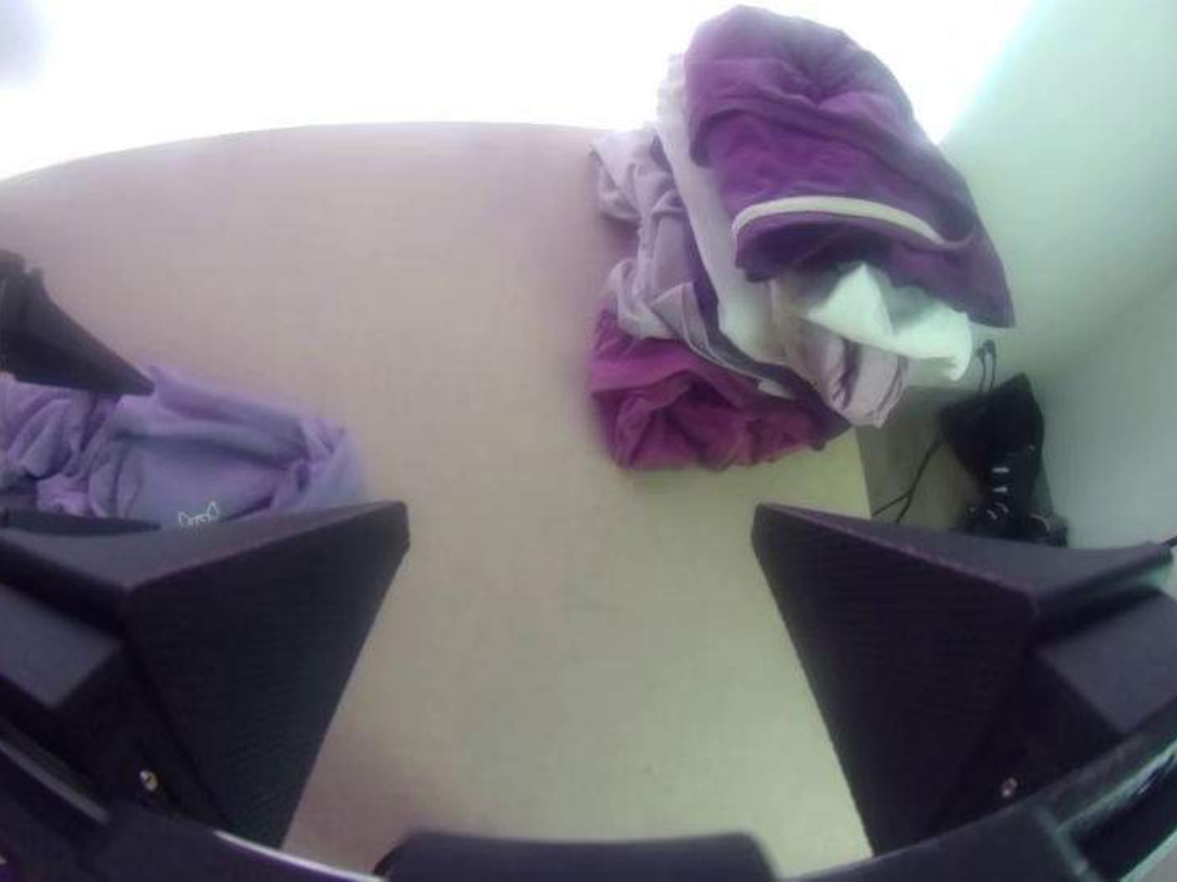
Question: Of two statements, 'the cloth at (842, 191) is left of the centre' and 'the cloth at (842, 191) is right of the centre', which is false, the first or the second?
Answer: The first

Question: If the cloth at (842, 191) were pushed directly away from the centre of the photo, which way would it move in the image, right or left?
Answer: Right

